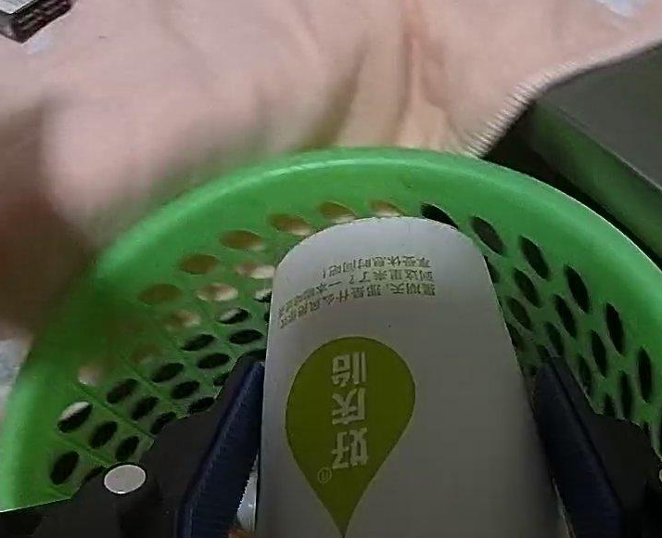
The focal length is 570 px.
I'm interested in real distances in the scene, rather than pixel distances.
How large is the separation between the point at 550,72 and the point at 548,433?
0.540ft

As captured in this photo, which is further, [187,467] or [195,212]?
[195,212]

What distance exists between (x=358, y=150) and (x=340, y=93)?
1.06 inches

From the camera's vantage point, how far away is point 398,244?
11.6 cm

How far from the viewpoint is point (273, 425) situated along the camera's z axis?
10.1 centimetres

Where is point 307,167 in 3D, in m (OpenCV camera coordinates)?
(-0.011, -0.044, 0.249)

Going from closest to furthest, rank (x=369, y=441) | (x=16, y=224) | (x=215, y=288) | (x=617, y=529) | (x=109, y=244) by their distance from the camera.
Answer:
(x=617, y=529), (x=369, y=441), (x=16, y=224), (x=109, y=244), (x=215, y=288)

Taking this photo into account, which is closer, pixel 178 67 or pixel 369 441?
pixel 369 441

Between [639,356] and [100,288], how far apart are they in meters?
0.221

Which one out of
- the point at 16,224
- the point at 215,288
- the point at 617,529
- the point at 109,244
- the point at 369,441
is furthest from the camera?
the point at 215,288

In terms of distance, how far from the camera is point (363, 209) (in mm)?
261

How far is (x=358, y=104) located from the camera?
24.8 cm

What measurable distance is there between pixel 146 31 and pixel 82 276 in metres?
0.132

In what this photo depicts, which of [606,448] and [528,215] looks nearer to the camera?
[606,448]

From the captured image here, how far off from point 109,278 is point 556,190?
191 millimetres

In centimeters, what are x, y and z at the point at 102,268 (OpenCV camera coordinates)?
(-9.9, 0.1, 23.4)

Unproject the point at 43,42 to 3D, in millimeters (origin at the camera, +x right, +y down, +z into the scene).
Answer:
(-181, -133, 299)

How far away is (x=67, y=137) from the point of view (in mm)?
233

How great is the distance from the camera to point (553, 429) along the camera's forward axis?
0.093 m

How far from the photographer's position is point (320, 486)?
0.086 meters

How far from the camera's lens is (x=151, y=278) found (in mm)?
248

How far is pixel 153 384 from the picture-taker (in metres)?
0.269

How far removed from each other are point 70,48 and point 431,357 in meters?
0.284
